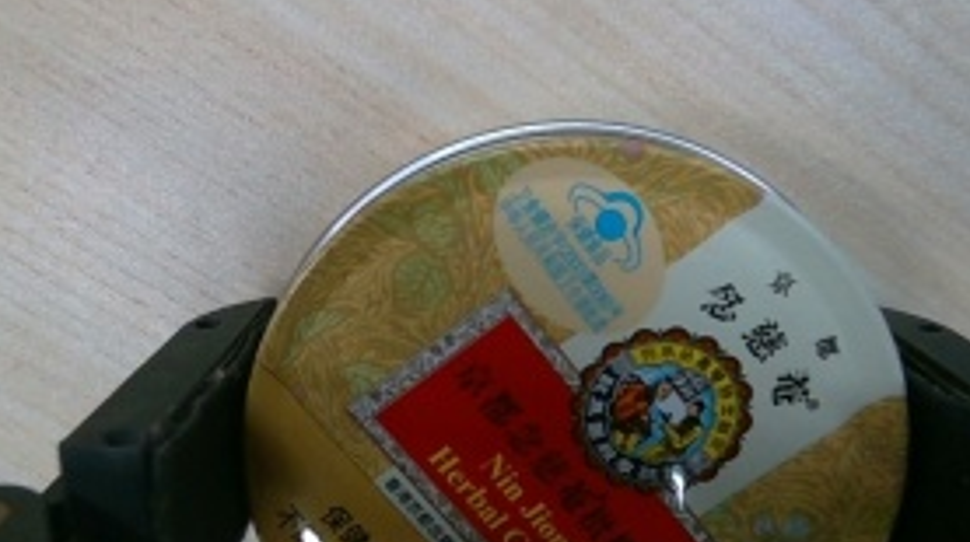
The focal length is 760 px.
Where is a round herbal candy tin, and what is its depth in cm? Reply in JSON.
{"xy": [576, 414], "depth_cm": 6.9}
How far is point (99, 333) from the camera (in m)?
0.103
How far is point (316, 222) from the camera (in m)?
0.098
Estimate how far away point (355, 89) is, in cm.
9.4
